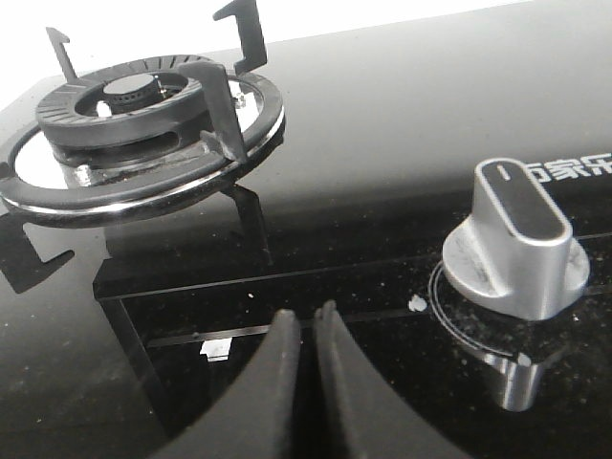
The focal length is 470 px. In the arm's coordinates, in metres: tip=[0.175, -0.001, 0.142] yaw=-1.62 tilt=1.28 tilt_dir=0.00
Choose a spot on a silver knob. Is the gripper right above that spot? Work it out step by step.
Silver knob: at (512, 244)
Spot straight below the gripper: (320, 421)
Error right in the image: about 0.059 m
Error up in the image: about 0.029 m
Image right, in the arm's axes = (cos(yaw), sin(yaw)) = (cos(-1.62), sin(-1.62)) = (-0.049, -0.999)
Image up, in the arm's axes = (-sin(yaw), cos(yaw)) = (0.999, -0.049)
Move = error right * image right + error up * image up = 0.059 * (-0.049, -0.999) + 0.029 * (0.999, -0.049) = (0.026, -0.060) m
Goal = tip + move = (0.175, -0.001) + (0.026, -0.060) = (0.201, -0.061) m
Length of the move = sqrt(0.026^2 + (-0.060)^2) = 0.065 m
Lined up (within 0.02 m)? 0.065 >= 0.02, so no
